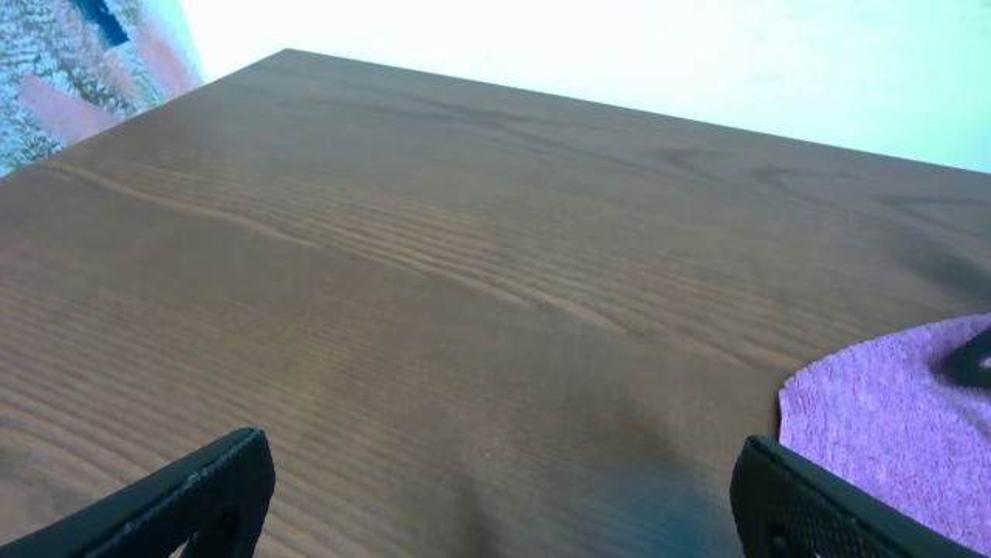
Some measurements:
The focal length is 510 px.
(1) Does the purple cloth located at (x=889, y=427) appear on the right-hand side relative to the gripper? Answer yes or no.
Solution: Yes.
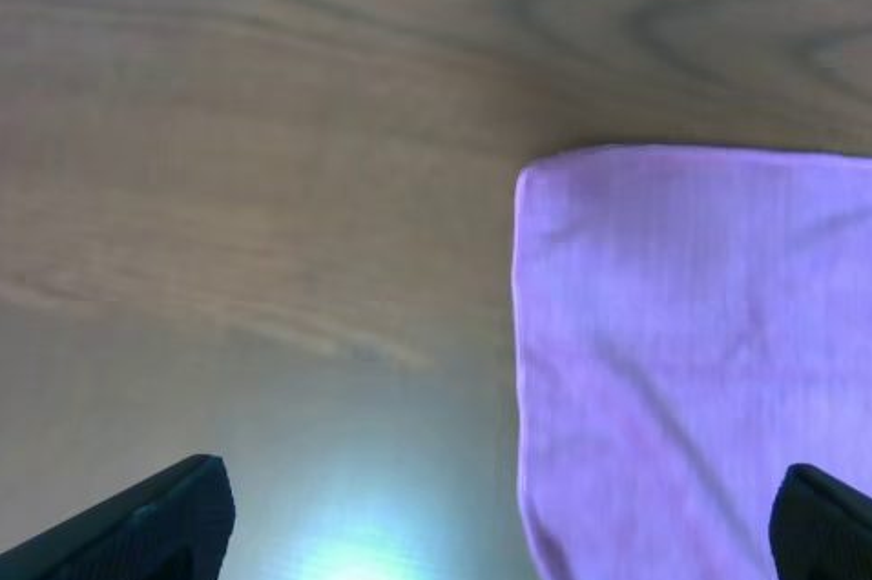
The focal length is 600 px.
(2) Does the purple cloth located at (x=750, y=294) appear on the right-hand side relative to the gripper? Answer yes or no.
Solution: Yes.
